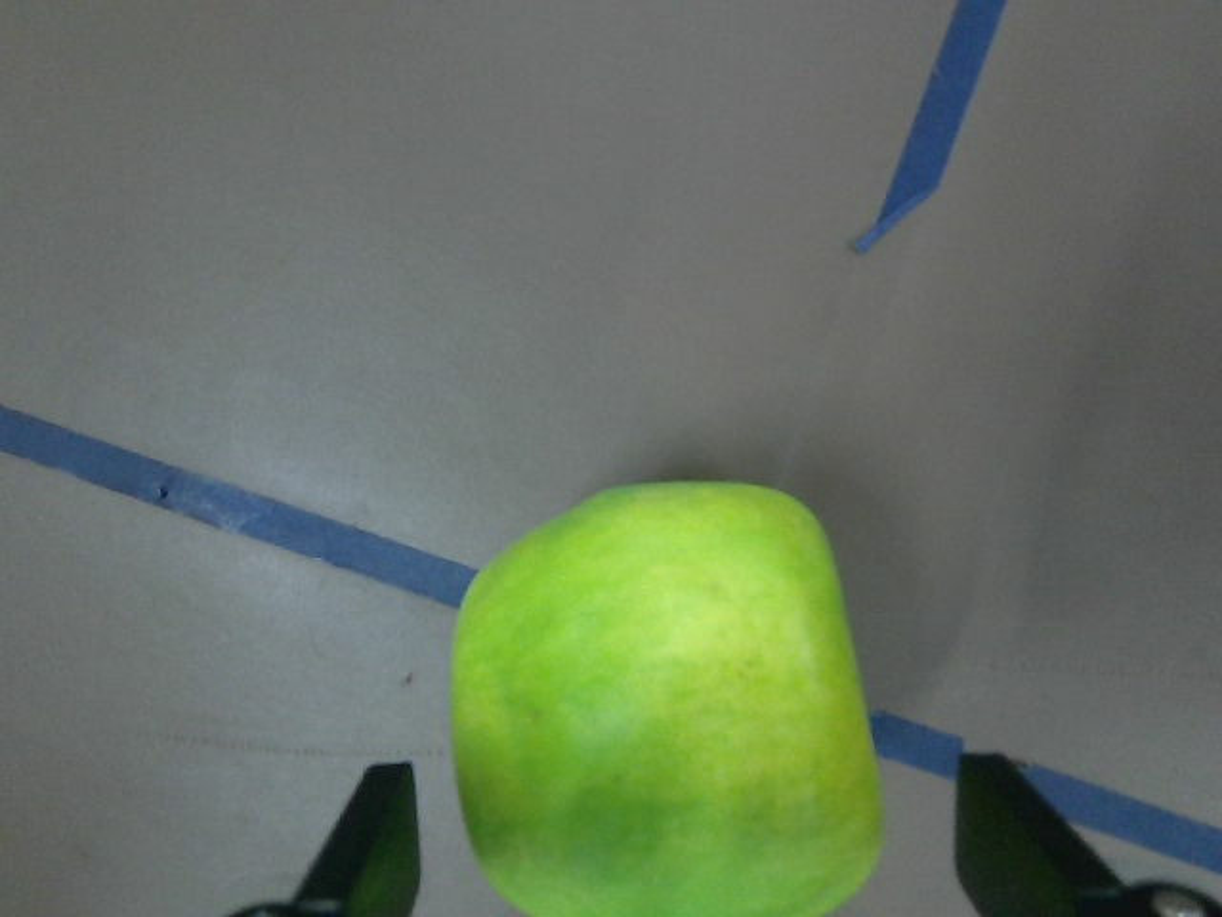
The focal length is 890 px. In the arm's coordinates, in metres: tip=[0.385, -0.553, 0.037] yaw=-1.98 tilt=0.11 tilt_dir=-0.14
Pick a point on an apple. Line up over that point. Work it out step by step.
Apple: at (663, 749)
Where the gripper would land: (680, 778)
Offset right in the picture ≈ -0.003 m
Offset up in the picture ≈ 0.016 m
Picture right, in the arm's axes = (cos(yaw), sin(yaw)) = (cos(-1.98), sin(-1.98)) = (-0.398, -0.917)
Picture up, in the arm's axes = (-sin(yaw), cos(yaw)) = (0.917, -0.398)
Move = offset right × picture right + offset up × picture up = -0.003 × (-0.398, -0.917) + 0.016 × (0.917, -0.398) = (0.016, -0.004) m
Goal = tip + move = (0.385, -0.553) + (0.016, -0.004) = (0.401, -0.557) m
Length of the move = √(0.016² + (-0.004)²) = 0.016 m
Lined up already (within 0.02 m)? 0.016 < 0.02, so yes
